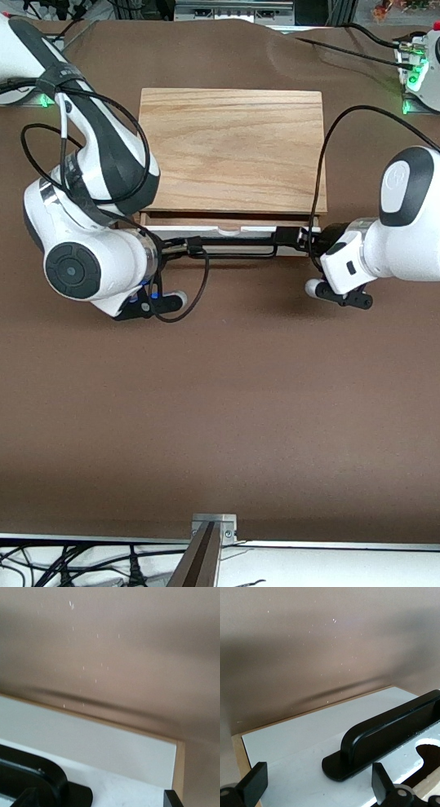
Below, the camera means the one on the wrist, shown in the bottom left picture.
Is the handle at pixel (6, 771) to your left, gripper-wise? yep
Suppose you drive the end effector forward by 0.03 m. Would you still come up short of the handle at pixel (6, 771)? nope
